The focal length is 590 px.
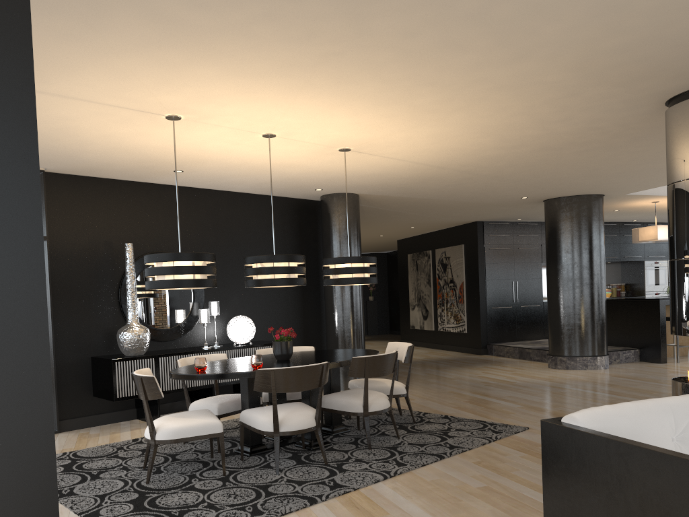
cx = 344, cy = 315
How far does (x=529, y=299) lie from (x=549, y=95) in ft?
28.0

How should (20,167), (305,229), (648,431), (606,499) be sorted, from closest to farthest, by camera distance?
(20,167)
(606,499)
(648,431)
(305,229)

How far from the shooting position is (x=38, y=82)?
12.3 feet

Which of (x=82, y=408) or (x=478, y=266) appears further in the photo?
(x=478, y=266)

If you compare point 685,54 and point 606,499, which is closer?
point 606,499

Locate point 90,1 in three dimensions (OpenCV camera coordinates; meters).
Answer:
(-1.19, -1.47, 2.79)

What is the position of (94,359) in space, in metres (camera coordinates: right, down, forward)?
(-2.70, 0.47, 6.41)

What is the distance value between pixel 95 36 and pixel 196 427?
260 cm

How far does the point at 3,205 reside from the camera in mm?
1298

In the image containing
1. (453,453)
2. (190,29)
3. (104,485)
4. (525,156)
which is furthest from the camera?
(525,156)

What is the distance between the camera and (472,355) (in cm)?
1212

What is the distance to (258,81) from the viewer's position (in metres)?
3.90

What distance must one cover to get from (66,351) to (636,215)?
36.0 feet

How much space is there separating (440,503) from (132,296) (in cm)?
417

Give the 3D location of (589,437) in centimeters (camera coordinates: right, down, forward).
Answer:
(93, 46, 225)

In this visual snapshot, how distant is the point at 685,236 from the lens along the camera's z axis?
14.8ft

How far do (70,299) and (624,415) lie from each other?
18.6ft

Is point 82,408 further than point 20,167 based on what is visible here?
Yes

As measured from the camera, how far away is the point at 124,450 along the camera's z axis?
5.30m

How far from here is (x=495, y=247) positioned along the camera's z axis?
40.0 feet

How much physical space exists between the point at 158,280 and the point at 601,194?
24.5 feet

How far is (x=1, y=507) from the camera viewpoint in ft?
4.24

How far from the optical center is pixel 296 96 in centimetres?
422
